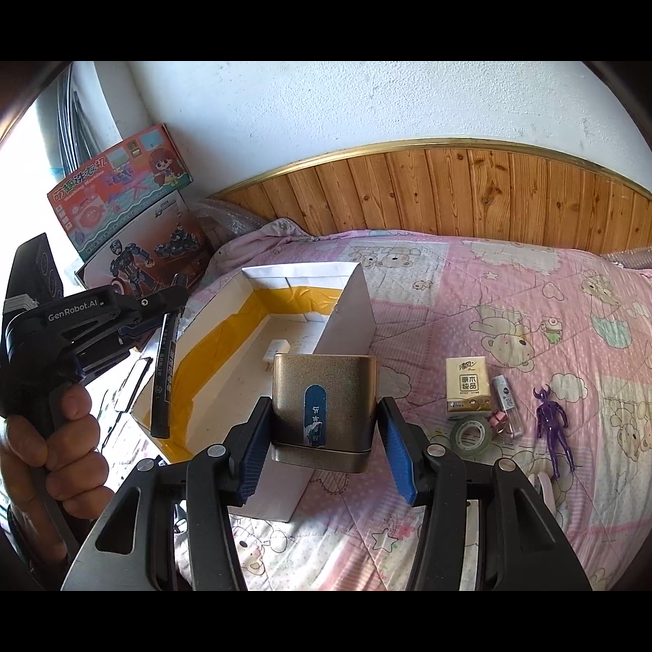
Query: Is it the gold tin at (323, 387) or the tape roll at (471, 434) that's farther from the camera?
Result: the tape roll
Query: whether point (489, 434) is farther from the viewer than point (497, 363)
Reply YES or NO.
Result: NO
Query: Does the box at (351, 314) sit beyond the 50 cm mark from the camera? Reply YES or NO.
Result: NO
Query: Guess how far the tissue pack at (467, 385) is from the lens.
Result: 24.8 cm
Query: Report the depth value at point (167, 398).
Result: 13.9 cm
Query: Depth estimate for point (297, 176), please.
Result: 55.9 cm
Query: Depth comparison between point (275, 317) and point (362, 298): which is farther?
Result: point (275, 317)
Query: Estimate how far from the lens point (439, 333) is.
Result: 33.7 cm
